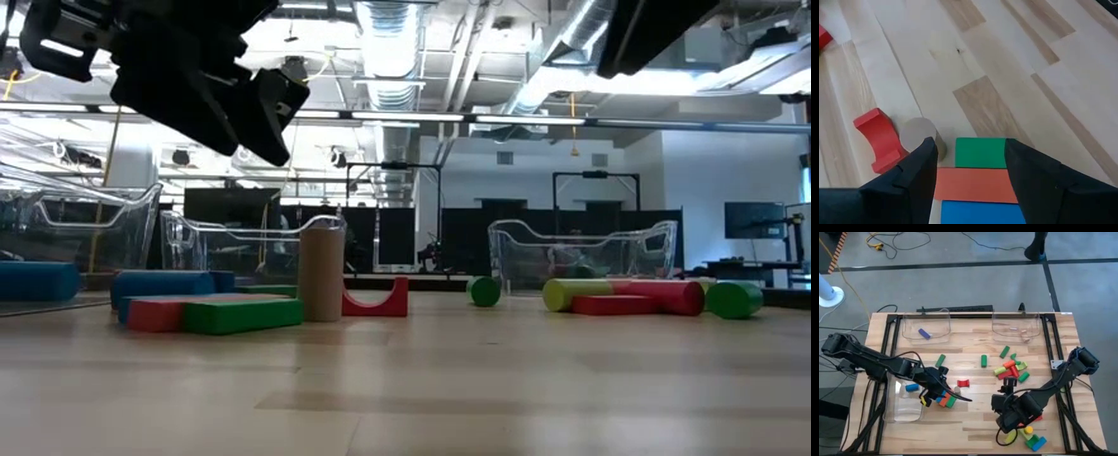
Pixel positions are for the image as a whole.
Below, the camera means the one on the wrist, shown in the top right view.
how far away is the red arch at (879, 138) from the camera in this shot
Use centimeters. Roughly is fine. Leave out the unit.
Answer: 21
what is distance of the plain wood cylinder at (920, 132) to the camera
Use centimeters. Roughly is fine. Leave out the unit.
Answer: 16
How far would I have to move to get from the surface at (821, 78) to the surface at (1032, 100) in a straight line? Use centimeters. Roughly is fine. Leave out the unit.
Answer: 27
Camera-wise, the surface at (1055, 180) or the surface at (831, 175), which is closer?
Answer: surface at (1055, 180)
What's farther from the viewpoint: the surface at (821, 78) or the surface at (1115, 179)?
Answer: surface at (821, 78)
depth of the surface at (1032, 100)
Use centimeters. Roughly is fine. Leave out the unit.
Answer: 23
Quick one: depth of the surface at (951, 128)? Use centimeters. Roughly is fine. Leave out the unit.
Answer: 22
